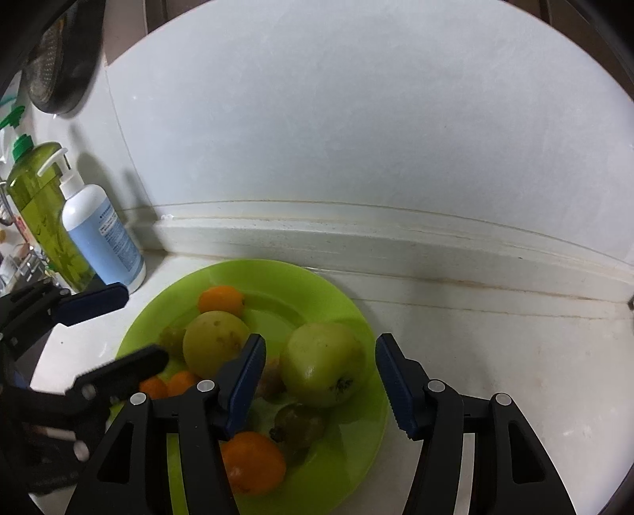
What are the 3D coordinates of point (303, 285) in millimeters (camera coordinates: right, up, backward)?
(-13, -10, -193)

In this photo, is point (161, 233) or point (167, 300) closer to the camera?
point (167, 300)

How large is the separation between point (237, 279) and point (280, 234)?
5.5 centimetres

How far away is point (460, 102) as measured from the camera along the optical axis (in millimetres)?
109

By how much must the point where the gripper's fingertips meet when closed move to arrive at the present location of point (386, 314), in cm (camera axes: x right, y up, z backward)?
(5.3, 0.2, -6.2)

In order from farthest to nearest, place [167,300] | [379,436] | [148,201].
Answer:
[148,201]
[167,300]
[379,436]

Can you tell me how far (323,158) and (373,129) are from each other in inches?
1.68

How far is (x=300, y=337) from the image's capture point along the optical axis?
0.125 metres

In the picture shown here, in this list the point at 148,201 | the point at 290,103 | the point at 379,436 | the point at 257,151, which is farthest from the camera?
the point at 148,201

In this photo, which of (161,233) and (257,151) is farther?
(161,233)

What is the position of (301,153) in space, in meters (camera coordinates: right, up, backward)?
(-0.014, 0.088, -0.164)

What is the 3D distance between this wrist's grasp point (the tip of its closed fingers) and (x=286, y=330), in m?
0.059

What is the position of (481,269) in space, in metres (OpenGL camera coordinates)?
(0.146, 0.003, -0.186)

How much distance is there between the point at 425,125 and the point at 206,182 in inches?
7.42

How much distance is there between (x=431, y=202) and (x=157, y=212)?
0.952ft

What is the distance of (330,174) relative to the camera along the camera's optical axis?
0.570ft

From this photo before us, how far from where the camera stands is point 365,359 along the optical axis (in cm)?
12.6

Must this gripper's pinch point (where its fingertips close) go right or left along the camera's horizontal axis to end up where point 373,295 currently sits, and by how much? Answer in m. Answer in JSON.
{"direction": "right", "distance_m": 0.044}

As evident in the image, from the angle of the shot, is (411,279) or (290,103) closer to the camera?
(290,103)

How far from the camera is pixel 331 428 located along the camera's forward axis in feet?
0.409

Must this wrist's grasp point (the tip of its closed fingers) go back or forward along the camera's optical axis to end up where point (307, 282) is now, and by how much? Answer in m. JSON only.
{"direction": "forward", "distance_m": 0.065}

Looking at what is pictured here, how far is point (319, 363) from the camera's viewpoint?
0.372ft

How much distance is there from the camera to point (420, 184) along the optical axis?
162mm

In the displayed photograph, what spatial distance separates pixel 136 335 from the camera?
0.167 metres

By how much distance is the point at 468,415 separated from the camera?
0.201 feet

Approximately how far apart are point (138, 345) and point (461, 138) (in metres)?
0.300

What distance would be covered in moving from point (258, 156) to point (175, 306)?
0.483 feet
